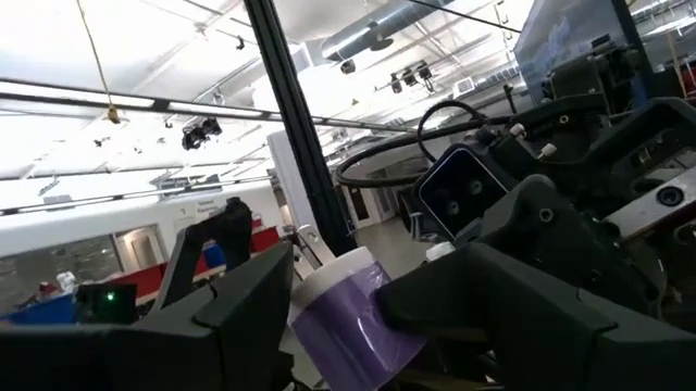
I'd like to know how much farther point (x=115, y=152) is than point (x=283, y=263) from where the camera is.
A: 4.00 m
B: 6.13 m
A
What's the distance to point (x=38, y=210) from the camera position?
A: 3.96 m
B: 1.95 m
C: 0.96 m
A
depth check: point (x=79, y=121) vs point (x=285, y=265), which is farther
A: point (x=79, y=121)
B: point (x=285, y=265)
A
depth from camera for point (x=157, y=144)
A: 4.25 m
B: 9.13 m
A
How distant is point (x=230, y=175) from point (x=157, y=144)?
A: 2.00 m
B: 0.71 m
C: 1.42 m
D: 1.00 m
D
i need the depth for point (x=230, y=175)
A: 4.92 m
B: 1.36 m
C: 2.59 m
A
